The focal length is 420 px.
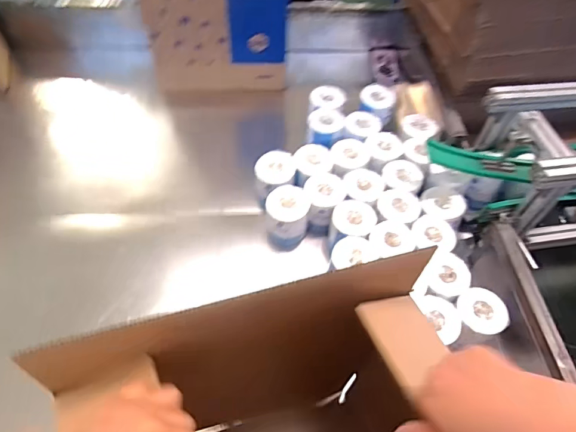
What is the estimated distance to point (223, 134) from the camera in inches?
58.82

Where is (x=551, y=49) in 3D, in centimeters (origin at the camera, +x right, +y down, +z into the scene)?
(75.9, -48.0, 120.5)

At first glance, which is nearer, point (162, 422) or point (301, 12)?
point (162, 422)

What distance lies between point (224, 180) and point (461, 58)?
0.89 m

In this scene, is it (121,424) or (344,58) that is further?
(344,58)

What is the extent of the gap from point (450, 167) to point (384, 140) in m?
0.20

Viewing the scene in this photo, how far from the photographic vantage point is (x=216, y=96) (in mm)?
1393

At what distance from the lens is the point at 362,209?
98.6 cm

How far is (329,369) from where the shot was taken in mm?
809

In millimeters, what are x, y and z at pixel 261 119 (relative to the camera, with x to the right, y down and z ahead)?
(-93, -341, 1477)

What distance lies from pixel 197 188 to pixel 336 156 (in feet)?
2.24

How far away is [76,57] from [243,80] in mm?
863

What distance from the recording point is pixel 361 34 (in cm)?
153.2

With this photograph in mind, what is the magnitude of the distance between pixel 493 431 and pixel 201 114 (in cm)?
132.0

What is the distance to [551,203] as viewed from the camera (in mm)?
922

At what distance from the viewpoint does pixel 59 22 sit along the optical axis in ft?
5.27

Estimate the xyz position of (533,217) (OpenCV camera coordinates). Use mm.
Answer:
(566, 3, 961)

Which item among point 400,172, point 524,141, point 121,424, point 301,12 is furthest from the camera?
point 301,12

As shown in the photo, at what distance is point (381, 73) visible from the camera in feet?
5.00

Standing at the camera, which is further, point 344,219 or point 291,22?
point 291,22

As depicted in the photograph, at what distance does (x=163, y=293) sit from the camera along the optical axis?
1.04 metres

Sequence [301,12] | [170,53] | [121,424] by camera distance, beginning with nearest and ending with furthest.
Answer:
1. [121,424]
2. [170,53]
3. [301,12]

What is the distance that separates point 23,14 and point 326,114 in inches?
46.72
